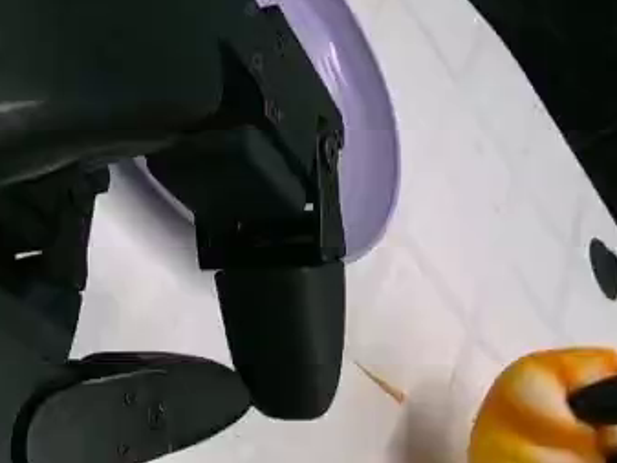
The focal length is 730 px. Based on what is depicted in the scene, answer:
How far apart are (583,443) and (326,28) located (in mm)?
257

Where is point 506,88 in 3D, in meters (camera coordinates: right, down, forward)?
(0.162, -0.117, 0.634)

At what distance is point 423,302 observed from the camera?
0.44 m

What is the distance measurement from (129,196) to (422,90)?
0.28 m

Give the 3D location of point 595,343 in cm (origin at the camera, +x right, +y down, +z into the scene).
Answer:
(23.7, 9.4, 61.5)

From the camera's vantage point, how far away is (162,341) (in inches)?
11.23

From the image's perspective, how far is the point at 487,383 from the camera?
1.533 feet

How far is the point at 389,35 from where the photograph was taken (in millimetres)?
509

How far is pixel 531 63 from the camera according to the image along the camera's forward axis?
1028 mm

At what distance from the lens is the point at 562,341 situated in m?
0.57

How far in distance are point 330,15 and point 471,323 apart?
8.27 inches

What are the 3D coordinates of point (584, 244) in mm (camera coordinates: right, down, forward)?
(241, 13, 662)

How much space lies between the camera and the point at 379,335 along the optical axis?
0.40 m

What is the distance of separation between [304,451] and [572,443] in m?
0.12

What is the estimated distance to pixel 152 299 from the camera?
0.29 metres

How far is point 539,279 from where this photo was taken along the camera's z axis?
1.870 feet

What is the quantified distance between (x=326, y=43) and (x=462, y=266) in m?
0.17

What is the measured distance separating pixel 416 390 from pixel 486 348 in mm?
91
